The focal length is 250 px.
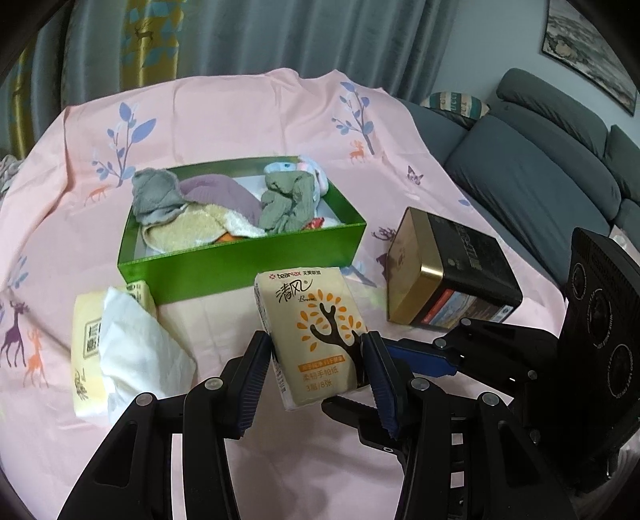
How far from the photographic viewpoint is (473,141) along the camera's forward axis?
0.69m

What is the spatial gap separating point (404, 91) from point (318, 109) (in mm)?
888

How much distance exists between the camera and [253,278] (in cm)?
25.9

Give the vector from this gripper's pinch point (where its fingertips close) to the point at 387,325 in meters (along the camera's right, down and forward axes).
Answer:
(0.078, 0.024, 0.134)

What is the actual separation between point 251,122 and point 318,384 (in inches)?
21.44

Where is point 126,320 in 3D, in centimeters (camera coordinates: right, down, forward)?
(-15.4, 3.8, 15.2)

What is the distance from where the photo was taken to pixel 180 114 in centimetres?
37.8

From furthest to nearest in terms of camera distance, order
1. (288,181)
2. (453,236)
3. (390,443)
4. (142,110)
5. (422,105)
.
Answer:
(422,105), (142,110), (288,181), (453,236), (390,443)

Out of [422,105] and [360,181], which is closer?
[360,181]

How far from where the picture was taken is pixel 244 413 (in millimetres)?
70

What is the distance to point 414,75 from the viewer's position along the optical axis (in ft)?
3.05

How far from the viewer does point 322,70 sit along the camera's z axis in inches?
31.12

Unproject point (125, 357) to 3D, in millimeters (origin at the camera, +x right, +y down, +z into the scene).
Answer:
(-144, 63, 135)

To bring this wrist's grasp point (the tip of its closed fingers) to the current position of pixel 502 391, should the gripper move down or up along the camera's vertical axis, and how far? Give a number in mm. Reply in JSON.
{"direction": "down", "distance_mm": 31}

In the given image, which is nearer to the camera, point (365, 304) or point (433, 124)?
point (365, 304)

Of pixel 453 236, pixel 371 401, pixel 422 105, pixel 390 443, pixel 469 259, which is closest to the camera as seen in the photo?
pixel 390 443

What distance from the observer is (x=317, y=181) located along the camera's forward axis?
1.052 feet

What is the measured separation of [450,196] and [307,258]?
513 mm

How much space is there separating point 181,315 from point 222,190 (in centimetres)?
15.4

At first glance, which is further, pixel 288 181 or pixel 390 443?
pixel 288 181

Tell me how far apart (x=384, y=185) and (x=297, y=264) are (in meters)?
0.34

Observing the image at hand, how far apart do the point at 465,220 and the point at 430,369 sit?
53.2cm

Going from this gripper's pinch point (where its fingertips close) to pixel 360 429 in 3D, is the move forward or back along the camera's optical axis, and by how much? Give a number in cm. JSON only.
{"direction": "back", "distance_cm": 3.9}

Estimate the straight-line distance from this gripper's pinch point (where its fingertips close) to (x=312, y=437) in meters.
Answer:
0.11

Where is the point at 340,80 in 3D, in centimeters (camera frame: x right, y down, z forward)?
(6.2, -53.2, 52.7)

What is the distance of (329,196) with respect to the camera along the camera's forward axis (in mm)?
334

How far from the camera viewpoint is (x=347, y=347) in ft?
0.38
